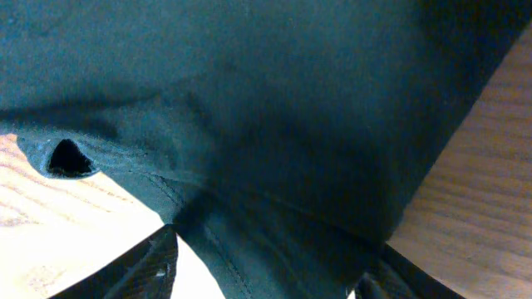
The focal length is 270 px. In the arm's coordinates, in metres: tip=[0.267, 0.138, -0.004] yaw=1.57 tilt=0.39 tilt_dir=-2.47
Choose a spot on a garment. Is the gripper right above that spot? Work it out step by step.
Garment: at (267, 112)
Spot straight below the gripper: (263, 247)
Gap right in the picture ≈ 0.001 m
Gap up in the picture ≈ 0.047 m
Picture right, in the arm's axes = (cos(yaw), sin(yaw)) = (cos(1.57), sin(1.57)) = (0.001, 1.000)
Picture up, in the arm's axes = (-sin(yaw), cos(yaw)) = (-1.000, 0.001)
Move = gap right × picture right + gap up × picture up = 0.001 × (0.001, 1.000) + 0.047 × (-1.000, 0.001) = (-0.047, 0.001) m
Goal = tip + move = (0.267, 0.138) + (-0.047, 0.001) = (0.220, 0.139) m
Distance to move = √((-0.047)² + 0.001²) = 0.047 m
Lined up (within 0.02 m)? 0.047 ≥ 0.02, so no
